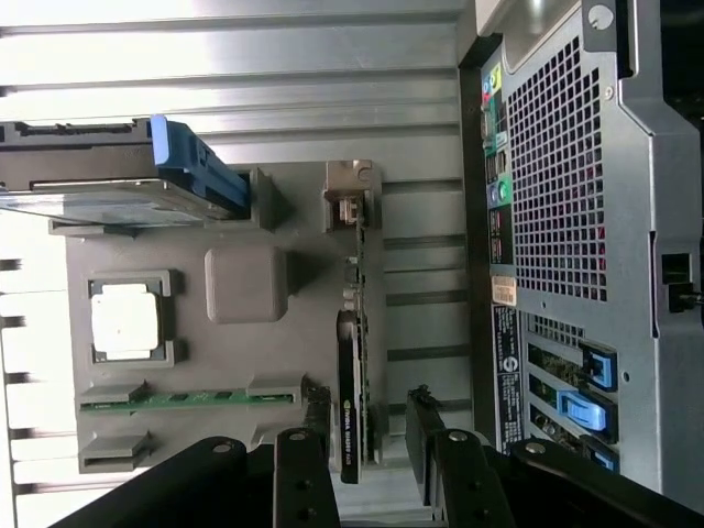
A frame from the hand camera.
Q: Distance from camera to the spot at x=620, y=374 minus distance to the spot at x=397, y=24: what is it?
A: -142 mm
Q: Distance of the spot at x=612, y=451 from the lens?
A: 170 mm
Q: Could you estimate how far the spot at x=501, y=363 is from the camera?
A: 298 mm
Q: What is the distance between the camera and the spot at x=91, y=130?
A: 149 mm
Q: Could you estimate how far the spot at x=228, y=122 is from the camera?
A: 304 mm
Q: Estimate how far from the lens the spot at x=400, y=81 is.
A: 306 mm
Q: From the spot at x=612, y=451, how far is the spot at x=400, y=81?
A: 256 mm
